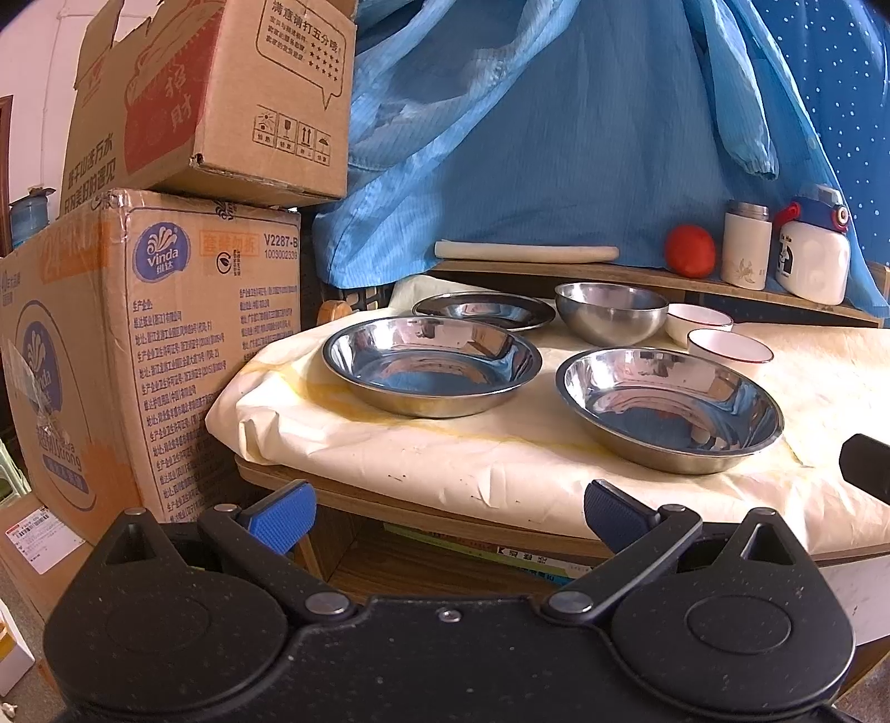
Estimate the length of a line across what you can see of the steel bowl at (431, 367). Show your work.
Actual size ≈ 14.9 cm
Edges: (323, 358), (534, 376)
Apparent size = √((534 − 323)² + (376 − 358)²) = 212 px
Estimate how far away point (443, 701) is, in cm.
4.1
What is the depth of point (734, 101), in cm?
30.6
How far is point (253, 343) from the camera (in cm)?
30.3
